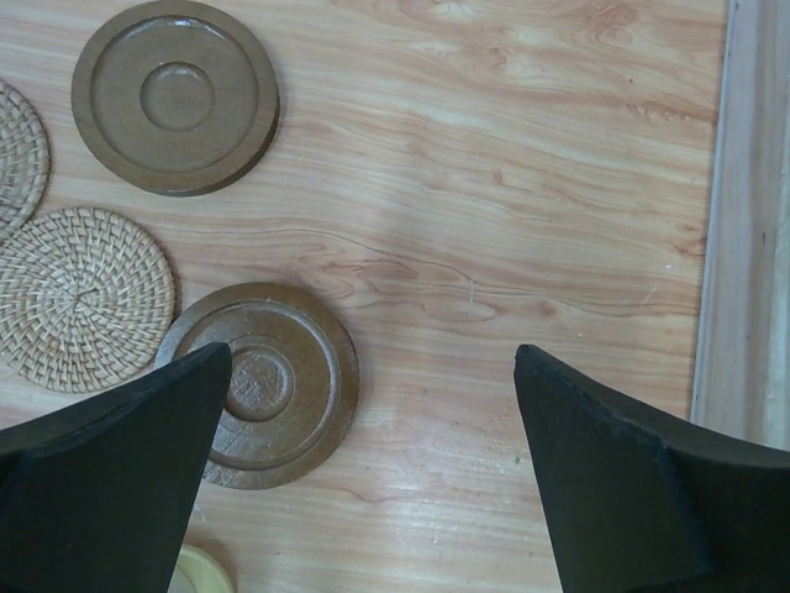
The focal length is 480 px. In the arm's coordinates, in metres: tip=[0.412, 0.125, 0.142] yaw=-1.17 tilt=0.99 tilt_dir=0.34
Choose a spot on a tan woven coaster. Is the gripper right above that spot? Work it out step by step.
Tan woven coaster: at (87, 281)
Where the gripper would land: (357, 354)
Error right in the image ≈ -0.148 m
Error up in the image ≈ 0.039 m
Image right, in the arm's axes = (cos(yaw), sin(yaw)) = (cos(-1.17), sin(-1.17)) = (0.390, -0.921)
Image up, in the arm's axes = (-sin(yaw), cos(yaw)) = (0.921, 0.390)
Move = error right × image right + error up × image up = -0.148 × (0.390, -0.921) + 0.039 × (0.921, 0.390) = (-0.022, 0.152) m
Target = tip + move = (0.412, 0.125) + (-0.022, 0.152) = (0.390, 0.277) m
Length of the move = √((-0.022)² + 0.152²) = 0.154 m
Lined up (within 0.02 m)? 0.154 ≥ 0.02, so no
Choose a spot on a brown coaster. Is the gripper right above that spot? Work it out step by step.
Brown coaster: at (177, 99)
Where the gripper would land: (357, 354)
Error right in the image ≈ -0.102 m
Error up in the image ≈ 0.140 m
Image right, in the arm's axes = (cos(yaw), sin(yaw)) = (cos(-1.17), sin(-1.17)) = (0.390, -0.921)
Image up, in the arm's axes = (-sin(yaw), cos(yaw)) = (0.921, 0.390)
Move = error right × image right + error up × image up = -0.102 × (0.390, -0.921) + 0.140 × (0.921, 0.390) = (0.089, 0.149) m
Target = tip + move = (0.412, 0.125) + (0.089, 0.149) = (0.501, 0.274) m
Length of the move = √(0.089² + 0.149²) = 0.174 m
Lined up (within 0.02 m)? 0.174 ≥ 0.02, so no
